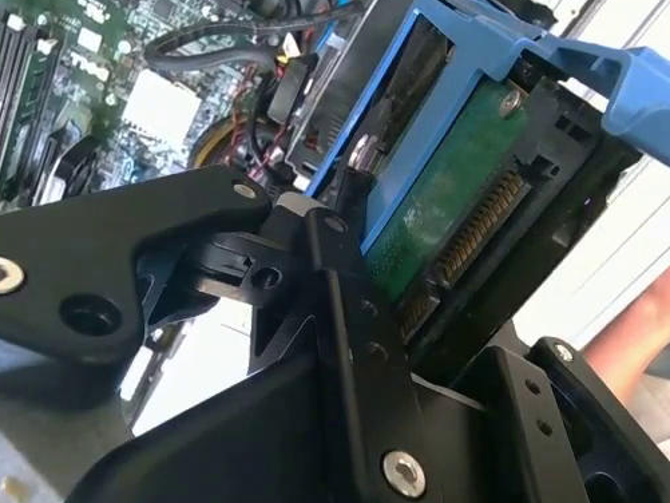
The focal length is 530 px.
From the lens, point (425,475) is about 6.8 centimeters away.
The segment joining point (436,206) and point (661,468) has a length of 6.7 centimeters.
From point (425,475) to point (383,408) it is 1.0 centimeters.
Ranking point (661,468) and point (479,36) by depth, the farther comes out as point (479,36).
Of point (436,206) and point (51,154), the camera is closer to point (436,206).
